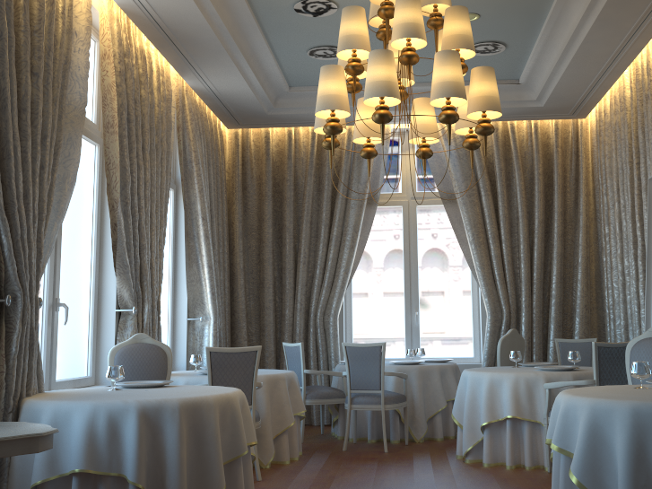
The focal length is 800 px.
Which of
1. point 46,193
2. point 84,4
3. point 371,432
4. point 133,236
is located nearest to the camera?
point 46,193

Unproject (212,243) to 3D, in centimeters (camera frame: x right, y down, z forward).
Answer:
(-136, -1, 958)

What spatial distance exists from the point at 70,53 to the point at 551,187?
6946mm

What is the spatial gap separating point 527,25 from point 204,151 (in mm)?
4079

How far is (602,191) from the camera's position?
10089 mm

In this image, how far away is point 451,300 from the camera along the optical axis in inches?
685

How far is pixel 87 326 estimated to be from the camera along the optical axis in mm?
7326

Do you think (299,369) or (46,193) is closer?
(46,193)

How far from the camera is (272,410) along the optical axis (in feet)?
24.8

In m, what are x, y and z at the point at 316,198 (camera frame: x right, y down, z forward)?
(-0.14, -0.64, 11.09)

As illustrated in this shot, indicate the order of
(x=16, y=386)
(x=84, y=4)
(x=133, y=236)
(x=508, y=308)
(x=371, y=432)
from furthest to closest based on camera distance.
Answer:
(x=508, y=308)
(x=371, y=432)
(x=133, y=236)
(x=84, y=4)
(x=16, y=386)

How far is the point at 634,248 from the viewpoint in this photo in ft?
29.2

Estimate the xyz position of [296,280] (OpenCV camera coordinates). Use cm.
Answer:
(-40, 48, 1081)

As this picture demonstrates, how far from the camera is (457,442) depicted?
7.71 metres

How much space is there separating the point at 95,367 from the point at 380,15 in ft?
13.4

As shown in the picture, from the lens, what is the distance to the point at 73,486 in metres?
4.69

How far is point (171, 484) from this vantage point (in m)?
4.75

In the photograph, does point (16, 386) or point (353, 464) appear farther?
point (353, 464)

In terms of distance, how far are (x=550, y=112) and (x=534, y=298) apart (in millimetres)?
2467

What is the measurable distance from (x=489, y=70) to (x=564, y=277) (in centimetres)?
564

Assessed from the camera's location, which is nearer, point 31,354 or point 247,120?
point 31,354

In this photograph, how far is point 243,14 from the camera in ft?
25.2

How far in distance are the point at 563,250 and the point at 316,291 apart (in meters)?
3.35
